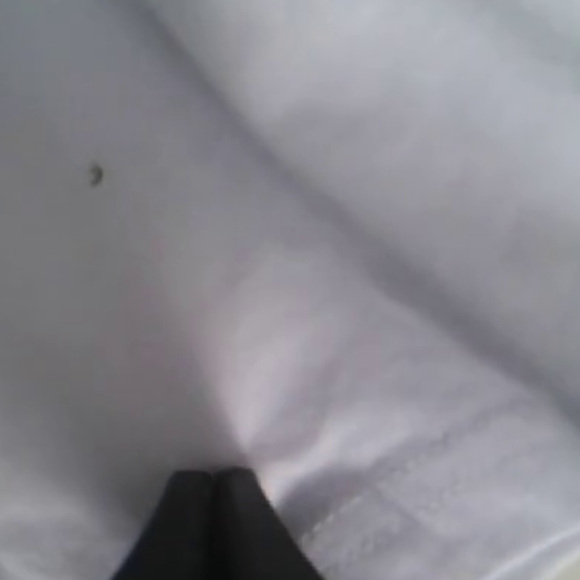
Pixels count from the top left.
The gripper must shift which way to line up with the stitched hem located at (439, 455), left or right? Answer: right
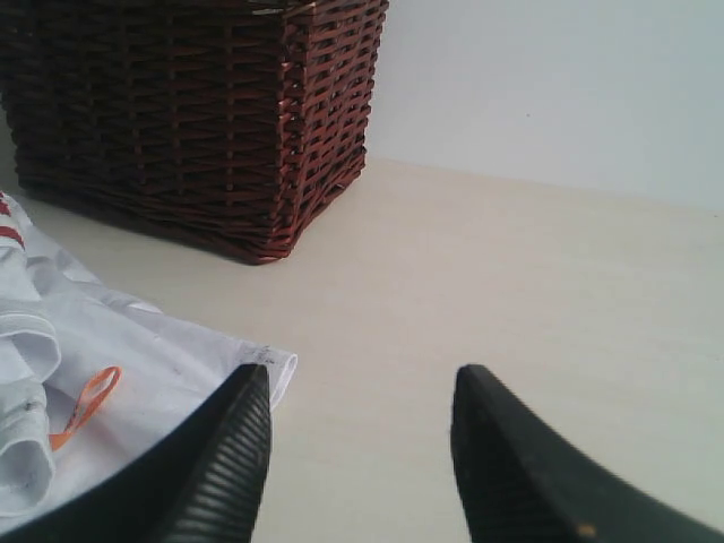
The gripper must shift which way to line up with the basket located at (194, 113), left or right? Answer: left
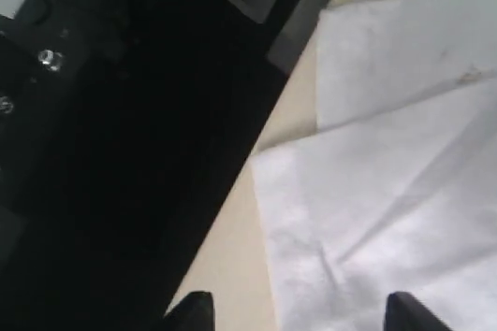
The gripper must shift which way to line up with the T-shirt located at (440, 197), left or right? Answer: right
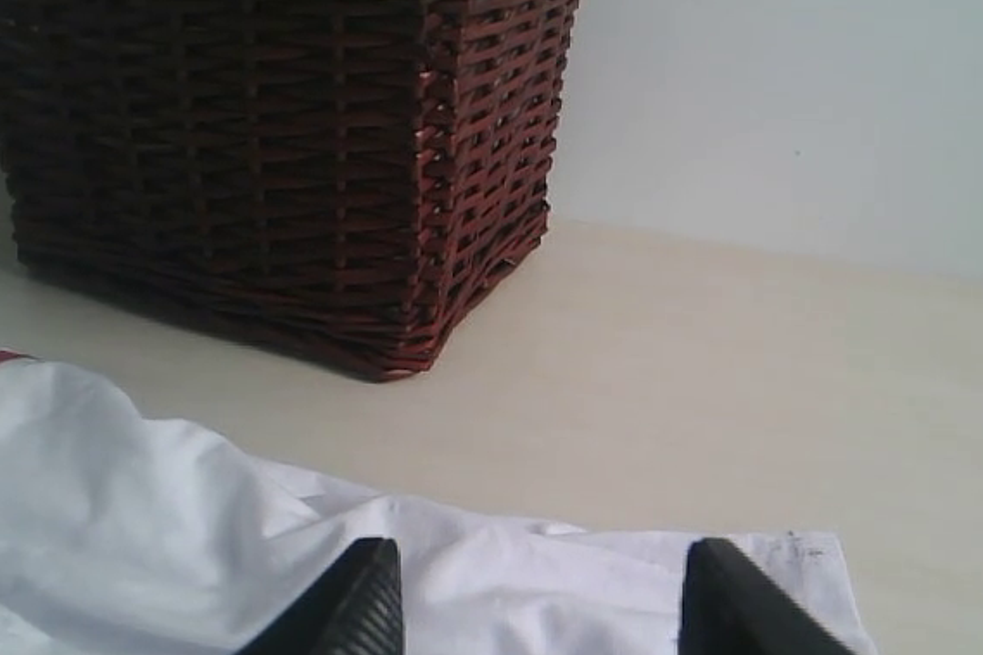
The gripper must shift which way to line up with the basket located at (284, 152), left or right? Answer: left
